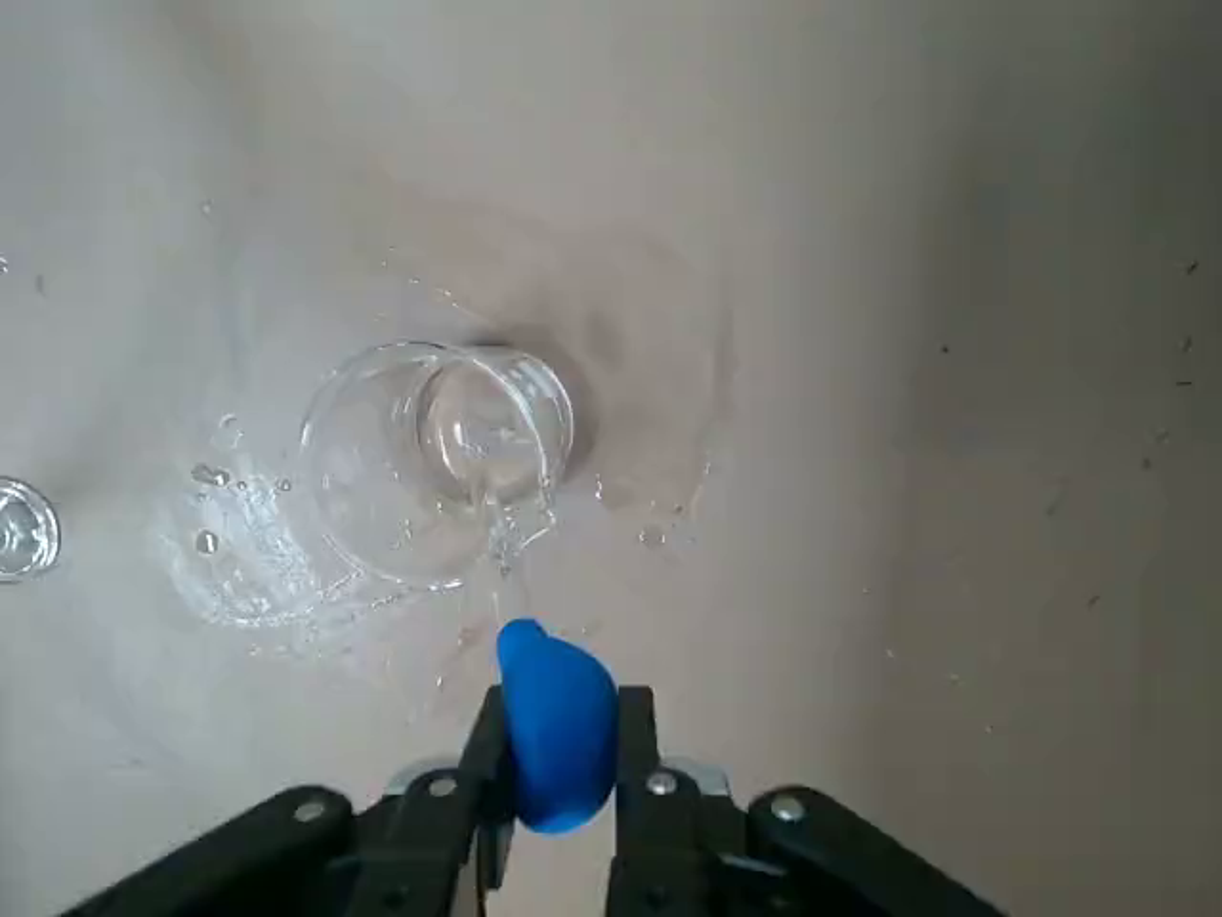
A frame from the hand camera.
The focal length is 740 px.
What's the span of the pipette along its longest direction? 3.4cm.
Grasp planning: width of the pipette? 2.0cm.
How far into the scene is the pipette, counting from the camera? 13.1cm.
